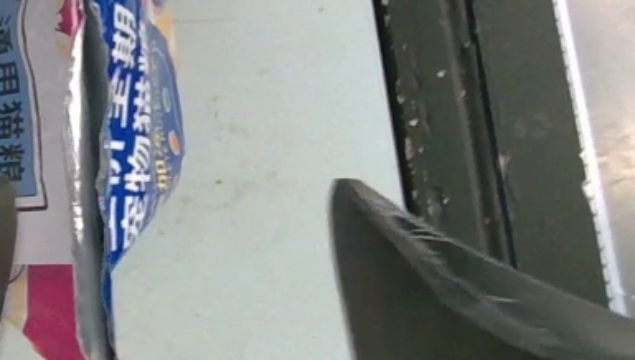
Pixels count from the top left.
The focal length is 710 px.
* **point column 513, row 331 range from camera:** 79 mm.
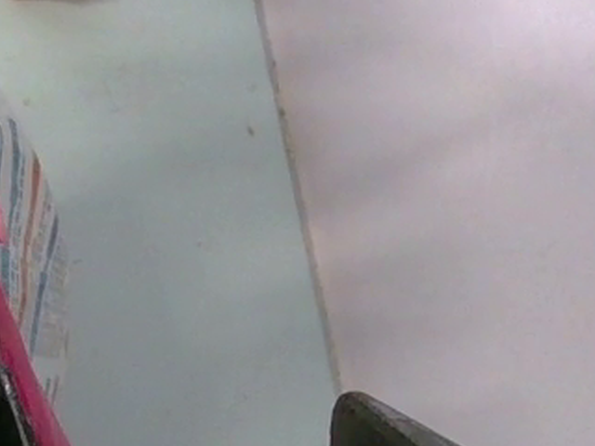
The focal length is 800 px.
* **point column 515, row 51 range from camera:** 606 mm.
